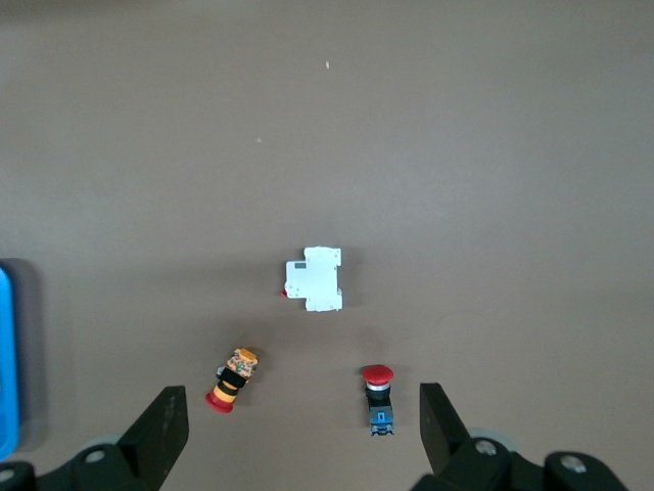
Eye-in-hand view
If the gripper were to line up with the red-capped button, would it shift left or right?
right
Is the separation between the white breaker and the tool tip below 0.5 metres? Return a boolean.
true
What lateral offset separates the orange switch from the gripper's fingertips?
left by 0.107 metres
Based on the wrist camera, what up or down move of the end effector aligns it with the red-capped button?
down by 0.160 metres
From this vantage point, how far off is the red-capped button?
about 0.483 metres
